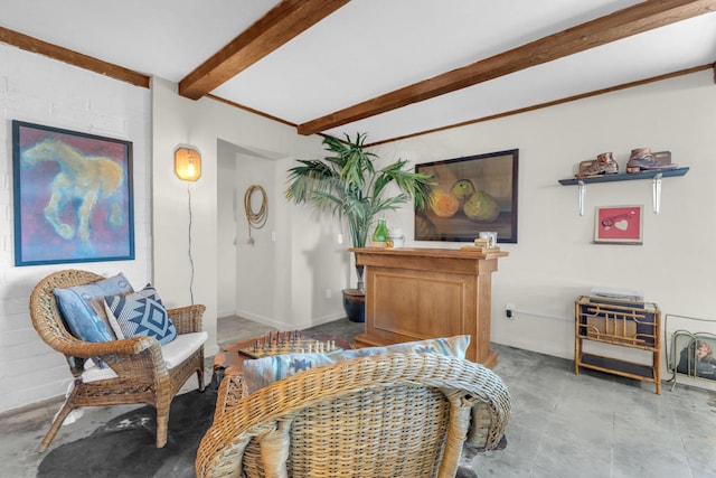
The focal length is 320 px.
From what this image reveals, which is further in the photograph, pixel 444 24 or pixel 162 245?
pixel 162 245

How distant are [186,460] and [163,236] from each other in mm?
1798

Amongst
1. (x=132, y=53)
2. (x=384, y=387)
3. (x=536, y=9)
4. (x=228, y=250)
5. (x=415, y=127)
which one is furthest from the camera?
(x=228, y=250)

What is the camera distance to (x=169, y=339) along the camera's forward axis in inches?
84.6

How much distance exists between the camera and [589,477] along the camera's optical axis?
5.27 feet

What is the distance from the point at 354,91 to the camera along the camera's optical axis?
3.02 m

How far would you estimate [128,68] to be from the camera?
8.55 ft

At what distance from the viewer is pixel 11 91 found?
2133 mm

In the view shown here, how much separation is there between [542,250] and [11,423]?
4283 mm

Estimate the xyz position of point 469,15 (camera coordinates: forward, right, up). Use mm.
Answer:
(1938, 666, 1339)

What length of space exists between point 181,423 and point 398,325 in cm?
186

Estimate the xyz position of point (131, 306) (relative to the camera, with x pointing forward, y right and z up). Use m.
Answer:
(2.03, -1.42, -0.42)

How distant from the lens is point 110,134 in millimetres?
2549

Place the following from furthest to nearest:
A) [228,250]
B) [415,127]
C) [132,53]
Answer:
[228,250], [415,127], [132,53]

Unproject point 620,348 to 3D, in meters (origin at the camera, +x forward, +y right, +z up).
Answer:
(2.84, 2.30, -0.96)

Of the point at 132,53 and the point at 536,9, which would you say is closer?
the point at 536,9

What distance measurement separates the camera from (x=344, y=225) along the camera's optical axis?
4609mm

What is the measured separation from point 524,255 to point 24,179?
163 inches

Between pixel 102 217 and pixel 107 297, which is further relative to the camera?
pixel 102 217

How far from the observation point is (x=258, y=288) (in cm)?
441

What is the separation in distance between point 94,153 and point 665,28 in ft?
13.1

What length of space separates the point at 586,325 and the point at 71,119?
4.32 metres

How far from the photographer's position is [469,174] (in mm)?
3643
